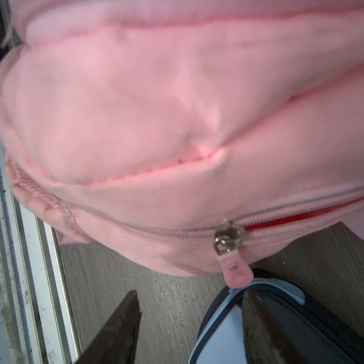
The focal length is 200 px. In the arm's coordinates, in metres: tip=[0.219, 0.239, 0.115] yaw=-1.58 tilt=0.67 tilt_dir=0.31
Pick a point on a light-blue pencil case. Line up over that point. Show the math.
Light-blue pencil case: pixel (227, 334)
Where the gripper would land: (216, 258)
Offset right in the picture ≈ 0.012 m
Offset up in the picture ≈ -0.040 m
Picture right, in the arm's axes = (cos(yaw), sin(yaw)) = (cos(-1.58), sin(-1.58)) = (-0.009, -1.000)
Picture up, in the arm's axes = (-sin(yaw), cos(yaw)) = (1.000, -0.009)
Move = offset right × picture right + offset up × picture up = 0.012 × (-0.009, -1.000) + (-0.040) × (1.000, -0.009) = (-0.040, -0.012) m
Target = tip + move = (0.219, 0.239) + (-0.040, -0.012) = (0.179, 0.227) m
Distance to move = √((-0.040)² + (-0.012)²) = 0.042 m
Lined up before the move (within 0.02 m)? 0.042 ≥ 0.02, so no
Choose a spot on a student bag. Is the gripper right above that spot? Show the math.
Student bag: pixel (165, 110)
Where the gripper would land: (216, 258)
Offset right in the picture ≈ 0.004 m
Offset up in the picture ≈ 0.064 m
Picture right, in the arm's axes = (cos(yaw), sin(yaw)) = (cos(-1.58), sin(-1.58)) = (-0.009, -1.000)
Picture up, in the arm's axes = (-sin(yaw), cos(yaw)) = (1.000, -0.009)
Move = offset right × picture right + offset up × picture up = 0.004 × (-0.009, -1.000) + 0.064 × (1.000, -0.009) = (0.064, -0.005) m
Target = tip + move = (0.219, 0.239) + (0.064, -0.005) = (0.283, 0.234) m
Distance to move = √(0.064² + (-0.005)²) = 0.064 m
Lined up (within 0.02 m)? 0.064 ≥ 0.02, so no
